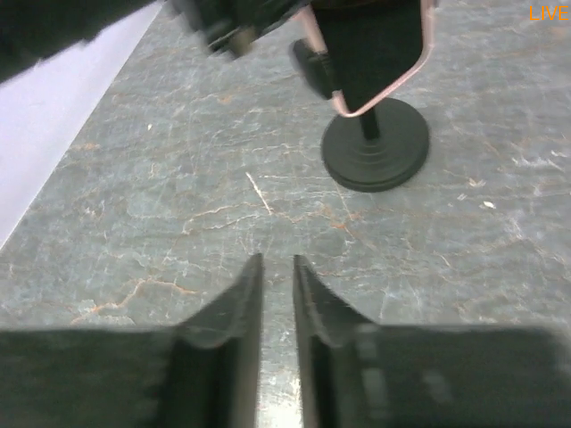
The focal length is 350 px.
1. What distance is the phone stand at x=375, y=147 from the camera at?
34.7cm
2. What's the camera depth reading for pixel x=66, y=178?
53.2cm
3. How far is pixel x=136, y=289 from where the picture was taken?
39.9cm
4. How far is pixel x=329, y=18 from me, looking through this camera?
18.5cm
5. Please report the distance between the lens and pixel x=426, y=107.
37.3cm
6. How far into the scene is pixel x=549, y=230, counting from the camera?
28.5cm
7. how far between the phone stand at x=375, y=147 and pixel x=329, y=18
18.0cm
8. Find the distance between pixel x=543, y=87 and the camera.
33.9cm
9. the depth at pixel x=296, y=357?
31.0cm
